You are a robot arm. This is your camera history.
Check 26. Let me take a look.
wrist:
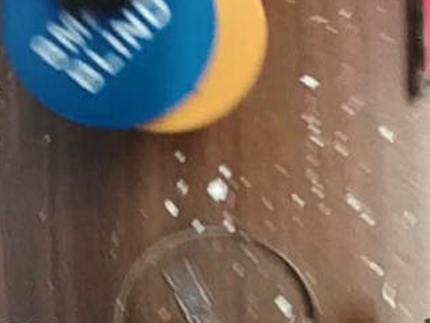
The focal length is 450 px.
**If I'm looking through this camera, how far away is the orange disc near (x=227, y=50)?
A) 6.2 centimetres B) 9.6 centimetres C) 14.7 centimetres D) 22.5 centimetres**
B) 9.6 centimetres

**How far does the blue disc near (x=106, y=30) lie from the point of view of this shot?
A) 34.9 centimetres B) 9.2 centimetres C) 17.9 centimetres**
B) 9.2 centimetres

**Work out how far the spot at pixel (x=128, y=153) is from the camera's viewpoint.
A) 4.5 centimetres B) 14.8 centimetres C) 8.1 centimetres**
B) 14.8 centimetres

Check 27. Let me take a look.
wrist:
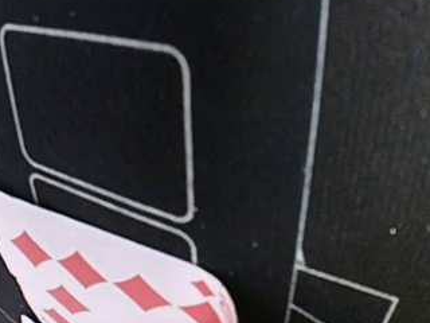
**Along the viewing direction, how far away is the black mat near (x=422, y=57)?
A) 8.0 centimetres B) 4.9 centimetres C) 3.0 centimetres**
B) 4.9 centimetres

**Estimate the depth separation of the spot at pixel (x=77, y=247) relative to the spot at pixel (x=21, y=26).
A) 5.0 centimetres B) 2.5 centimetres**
B) 2.5 centimetres

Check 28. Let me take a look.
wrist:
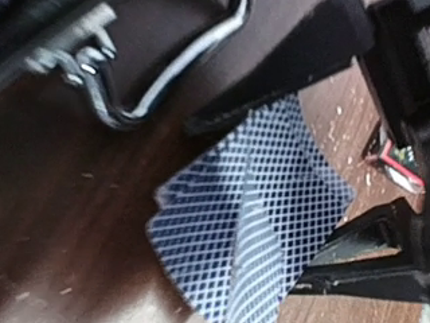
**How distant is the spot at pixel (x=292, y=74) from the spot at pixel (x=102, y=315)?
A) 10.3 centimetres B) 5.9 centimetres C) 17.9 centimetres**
A) 10.3 centimetres

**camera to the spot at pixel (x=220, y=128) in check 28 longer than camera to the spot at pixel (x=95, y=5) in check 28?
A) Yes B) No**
A) Yes

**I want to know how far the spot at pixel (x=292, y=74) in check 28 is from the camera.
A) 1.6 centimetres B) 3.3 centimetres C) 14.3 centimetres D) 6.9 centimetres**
C) 14.3 centimetres

